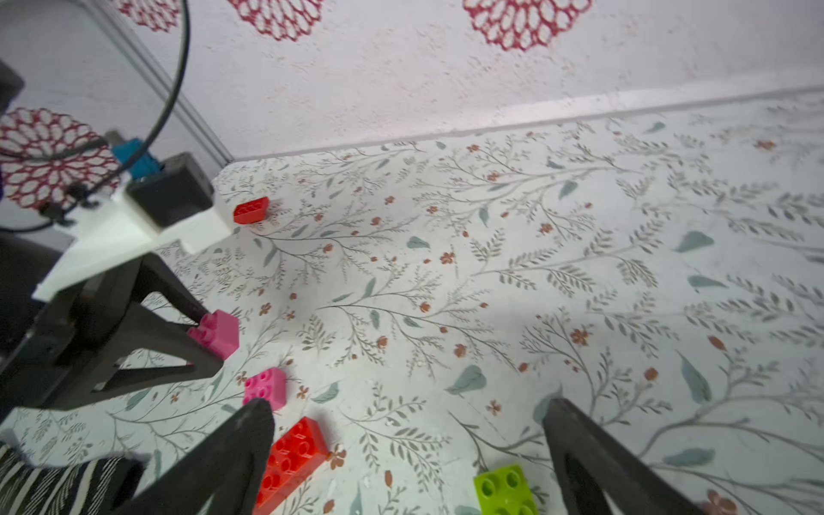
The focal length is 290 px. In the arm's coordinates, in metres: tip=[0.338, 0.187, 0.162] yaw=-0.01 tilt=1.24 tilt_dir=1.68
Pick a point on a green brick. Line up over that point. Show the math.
Green brick: at (505, 490)
Going straight down, the gripper lands at: (475, 479)
Gap right in the picture ≈ 0.017 m
Gap up in the picture ≈ -0.006 m
Picture right, in the arm's axes = (cos(yaw), sin(yaw)) = (cos(-0.01), sin(-0.01)) = (1.000, -0.010)
Picture up, in the arm's axes = (-sin(yaw), cos(yaw)) = (0.010, 1.000)
Move = gap right × picture right + gap up × picture up = 0.017 × (1.000, -0.010) + (-0.006) × (0.010, 1.000) = (0.017, -0.006) m
New position = tip + move = (0.338, 0.187) + (0.017, -0.006) = (0.355, 0.181) m
Distance to move = √(0.017² + (-0.006)²) = 0.018 m
Lined up already (within 0.02 m)? 0.018 < 0.02, so yes
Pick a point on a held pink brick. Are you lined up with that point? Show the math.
Held pink brick: at (217, 331)
Going straight down, the gripper lands at: (475, 479)
Gap right in the picture ≈ -0.169 m
Gap up in the picture ≈ 0.079 m
Picture right, in the arm's axes = (cos(yaw), sin(yaw)) = (cos(-0.01), sin(-0.01)) = (1.000, -0.010)
Picture up, in the arm's axes = (-sin(yaw), cos(yaw)) = (0.010, 1.000)
Move = gap right × picture right + gap up × picture up = -0.169 × (1.000, -0.010) + 0.079 × (0.010, 1.000) = (-0.168, 0.081) m
New position = tip + move = (0.338, 0.187) + (-0.168, 0.081) = (0.170, 0.268) m
Distance to move = √((-0.168)² + 0.081²) = 0.187 m
Lined up (within 0.02 m)? 0.187 ≥ 0.02, so no
